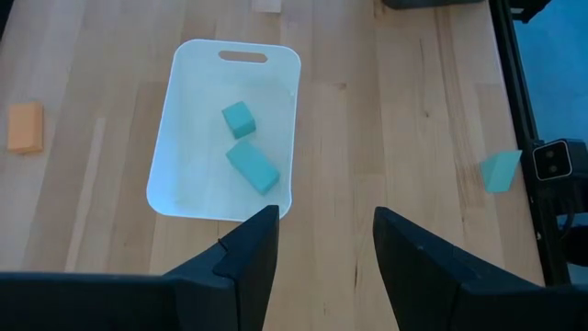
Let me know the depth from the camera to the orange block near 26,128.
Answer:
37.1 cm
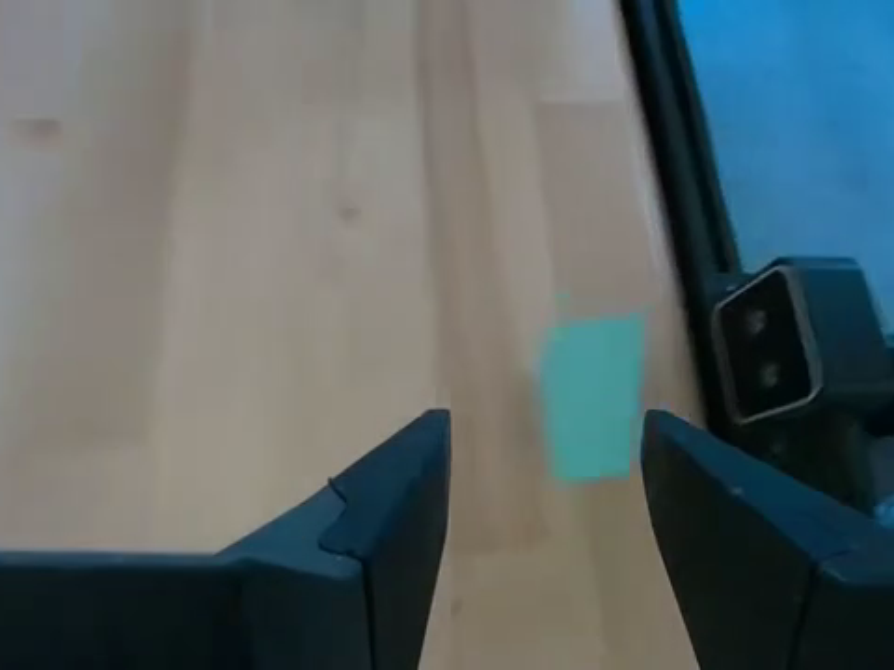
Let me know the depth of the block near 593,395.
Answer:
24.2 cm
